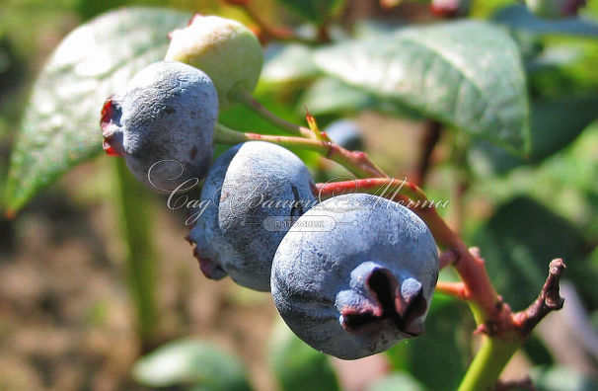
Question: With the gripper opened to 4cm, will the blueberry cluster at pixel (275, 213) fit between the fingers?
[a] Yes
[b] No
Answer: [a]

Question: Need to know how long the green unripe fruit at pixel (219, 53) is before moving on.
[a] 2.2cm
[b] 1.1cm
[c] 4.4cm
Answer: [b]

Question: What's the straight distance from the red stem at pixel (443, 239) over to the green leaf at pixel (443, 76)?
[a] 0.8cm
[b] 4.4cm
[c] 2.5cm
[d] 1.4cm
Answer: [b]

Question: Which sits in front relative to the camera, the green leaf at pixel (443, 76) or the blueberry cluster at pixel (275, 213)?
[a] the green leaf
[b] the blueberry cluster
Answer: [b]

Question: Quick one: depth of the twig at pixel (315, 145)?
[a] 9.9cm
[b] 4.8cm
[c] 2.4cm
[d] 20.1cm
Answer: [a]

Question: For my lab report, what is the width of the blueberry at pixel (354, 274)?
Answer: 1.6cm

